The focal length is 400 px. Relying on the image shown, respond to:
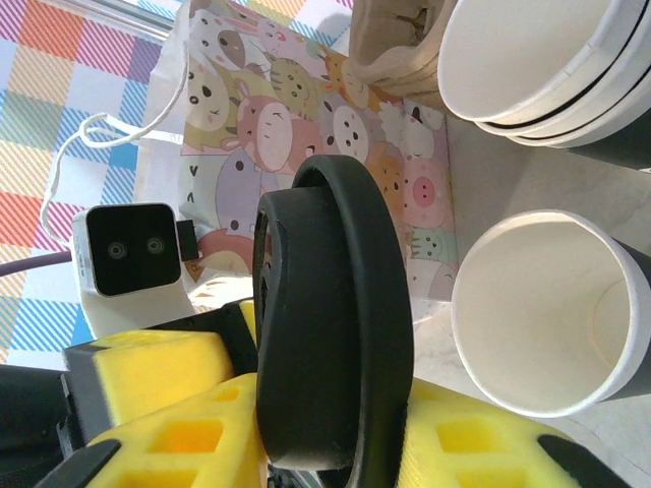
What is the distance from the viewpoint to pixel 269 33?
314 mm

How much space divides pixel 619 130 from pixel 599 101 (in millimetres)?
27

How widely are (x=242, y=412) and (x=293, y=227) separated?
0.037m

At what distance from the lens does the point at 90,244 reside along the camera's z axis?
0.597 ft

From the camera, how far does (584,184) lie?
271 mm

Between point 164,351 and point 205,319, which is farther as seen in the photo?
point 205,319

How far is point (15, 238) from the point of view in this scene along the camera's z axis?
2.234 ft

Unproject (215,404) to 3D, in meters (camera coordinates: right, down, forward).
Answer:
(-0.020, 0.030, 0.075)

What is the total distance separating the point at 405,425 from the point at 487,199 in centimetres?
31.5

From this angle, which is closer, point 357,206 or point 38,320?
point 357,206

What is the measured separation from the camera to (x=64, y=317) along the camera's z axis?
0.703 m

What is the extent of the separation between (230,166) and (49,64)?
2.241 ft

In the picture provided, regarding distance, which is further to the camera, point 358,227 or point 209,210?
point 209,210

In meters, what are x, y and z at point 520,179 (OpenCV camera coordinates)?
(0.160, -0.053, 0.318)

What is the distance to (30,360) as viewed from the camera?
68.0 cm

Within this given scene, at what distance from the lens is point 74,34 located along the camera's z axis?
2.404ft

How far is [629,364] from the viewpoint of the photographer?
0.141 meters

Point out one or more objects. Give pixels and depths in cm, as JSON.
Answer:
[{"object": "black lid", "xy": [336, 306], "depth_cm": 7.7}, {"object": "bag", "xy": [306, 133], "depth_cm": 29.8}]
